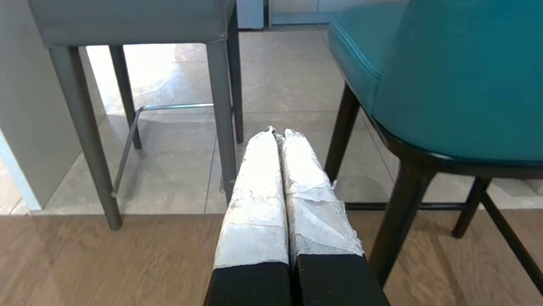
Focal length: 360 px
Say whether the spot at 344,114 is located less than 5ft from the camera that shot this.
Yes.
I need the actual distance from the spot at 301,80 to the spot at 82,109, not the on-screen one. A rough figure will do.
4ft.
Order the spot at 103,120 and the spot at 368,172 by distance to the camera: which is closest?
The spot at 368,172.
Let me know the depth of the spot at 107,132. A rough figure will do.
5ft.
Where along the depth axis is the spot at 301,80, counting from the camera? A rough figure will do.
6ft.
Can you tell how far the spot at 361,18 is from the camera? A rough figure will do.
2ft.
